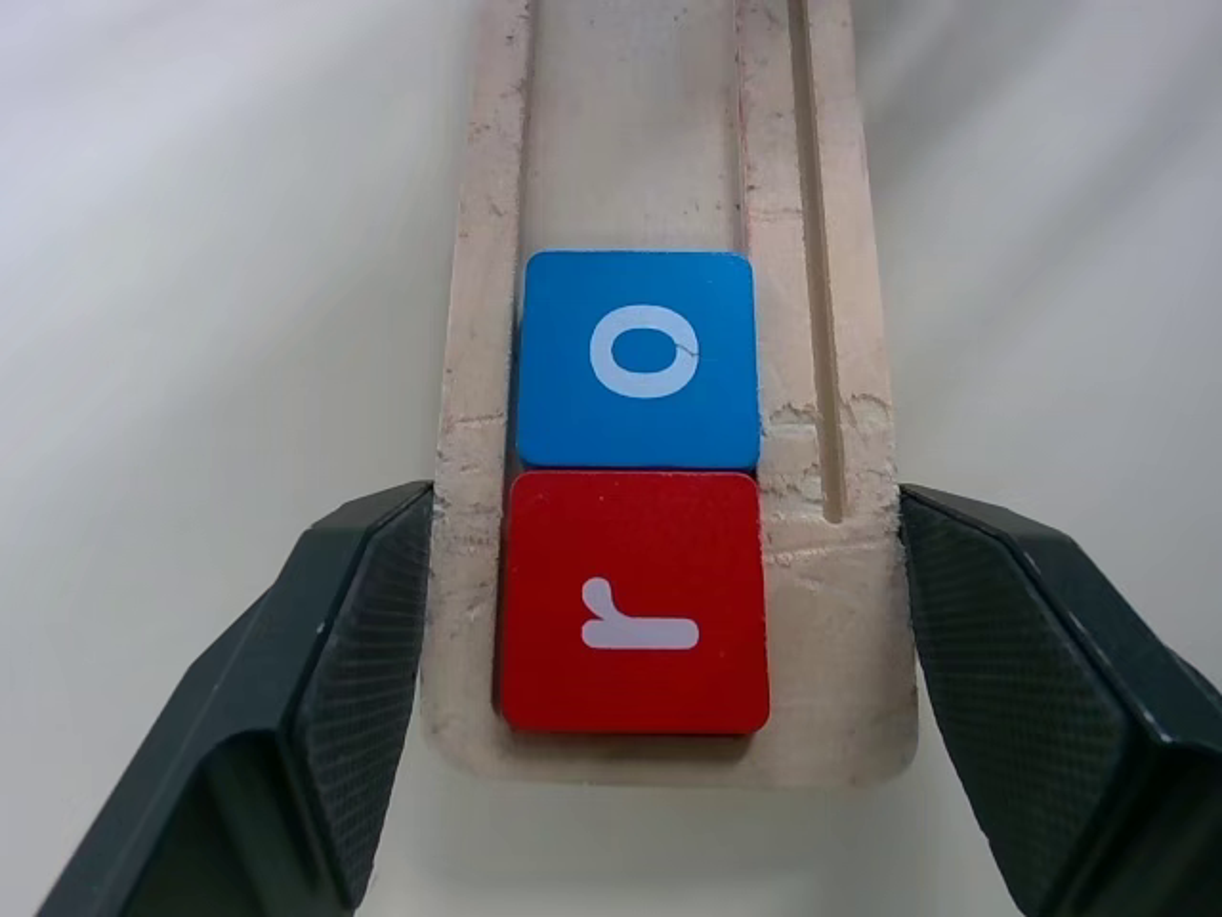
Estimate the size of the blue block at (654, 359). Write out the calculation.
Actual span ≈ 3.2 cm
Edges: (520, 358), (755, 361)
Apparent span = sqrt((755 - 520)^2 + (361 - 358)^2) = 235 px
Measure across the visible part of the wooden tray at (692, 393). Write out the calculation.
Actual span ≈ 6.2 cm
Edges: (443, 393), (888, 393)
Apparent span = 888 - 443 = 445 px
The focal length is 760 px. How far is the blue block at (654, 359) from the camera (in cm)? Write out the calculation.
Depth = focal length * actual span / apparent span = 760 * 3.2 / 235 = 10.3 cm
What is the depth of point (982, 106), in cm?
14.4
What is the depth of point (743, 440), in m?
0.098
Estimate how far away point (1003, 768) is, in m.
0.073
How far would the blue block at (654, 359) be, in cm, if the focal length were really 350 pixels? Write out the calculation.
Depth = focal length * actual span / apparent span = 350 * 3.2 / 235 = 4.8 cm
